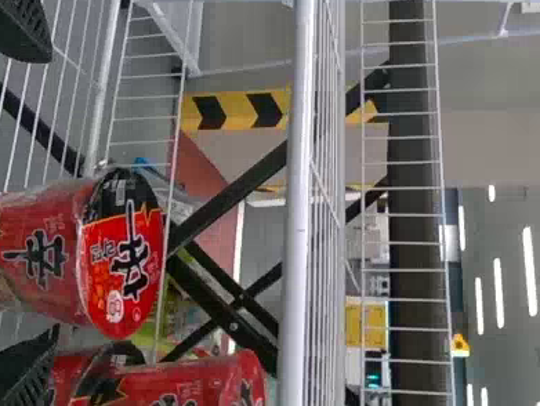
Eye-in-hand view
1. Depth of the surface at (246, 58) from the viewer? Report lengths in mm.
1817 millimetres
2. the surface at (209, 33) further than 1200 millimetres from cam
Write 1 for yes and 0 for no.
1
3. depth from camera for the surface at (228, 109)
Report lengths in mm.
1772 millimetres
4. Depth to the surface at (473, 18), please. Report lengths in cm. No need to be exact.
167 centimetres
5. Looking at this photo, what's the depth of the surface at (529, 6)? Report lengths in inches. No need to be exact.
65 inches
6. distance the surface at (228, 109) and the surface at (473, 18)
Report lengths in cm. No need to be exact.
81 centimetres
